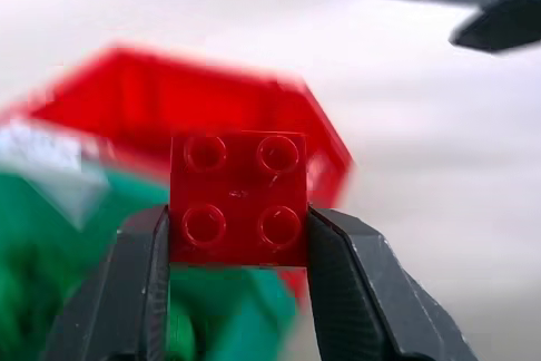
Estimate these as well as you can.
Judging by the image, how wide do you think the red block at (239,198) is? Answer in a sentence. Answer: The real-world width of the red block at (239,198) is close to 29 mm.
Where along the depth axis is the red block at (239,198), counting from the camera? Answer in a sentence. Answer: The distance between the lens and the red block at (239,198) is 94 mm.
